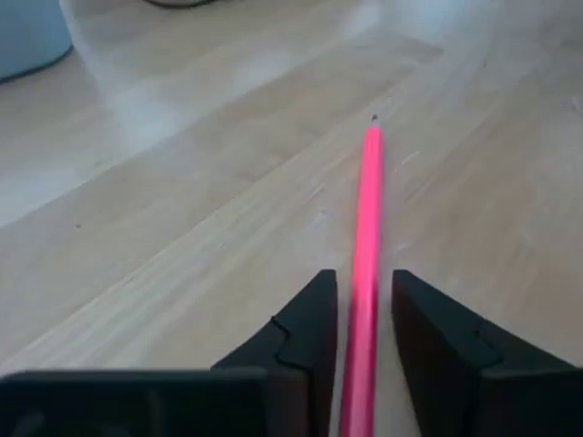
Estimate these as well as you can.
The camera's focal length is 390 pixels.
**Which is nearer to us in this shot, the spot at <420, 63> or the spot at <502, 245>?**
the spot at <502, 245>

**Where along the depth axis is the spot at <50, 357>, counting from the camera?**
9.6 centimeters

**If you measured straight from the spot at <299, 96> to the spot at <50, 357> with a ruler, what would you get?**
11.6 centimeters

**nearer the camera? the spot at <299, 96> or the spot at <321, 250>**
the spot at <321, 250>

